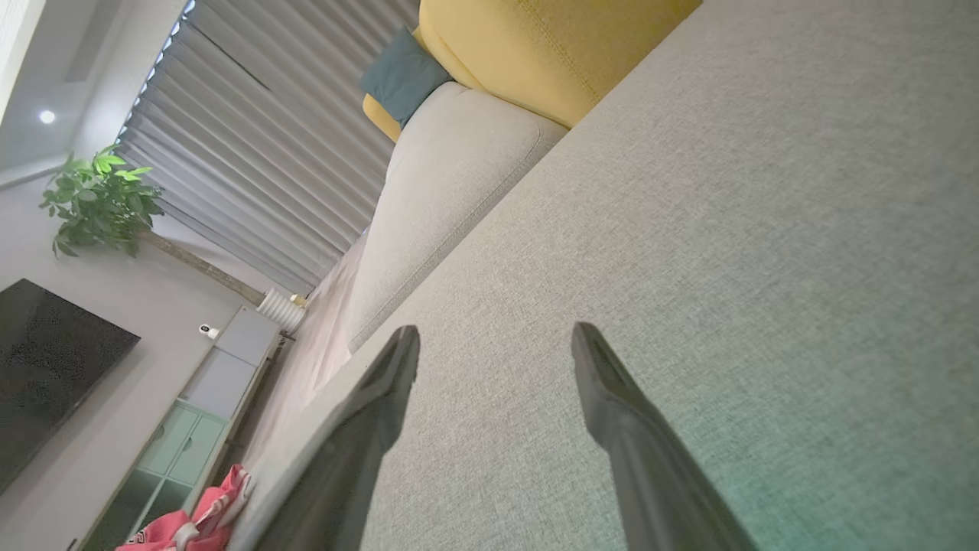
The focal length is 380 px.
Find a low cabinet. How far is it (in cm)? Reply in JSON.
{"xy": [206, 399], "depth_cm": 227.4}
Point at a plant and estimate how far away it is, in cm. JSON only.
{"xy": [100, 203], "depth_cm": 262.4}
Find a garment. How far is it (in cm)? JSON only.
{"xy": [190, 525], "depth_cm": 41.0}
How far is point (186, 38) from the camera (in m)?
2.816
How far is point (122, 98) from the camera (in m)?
2.901
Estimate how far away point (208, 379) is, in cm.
236.0
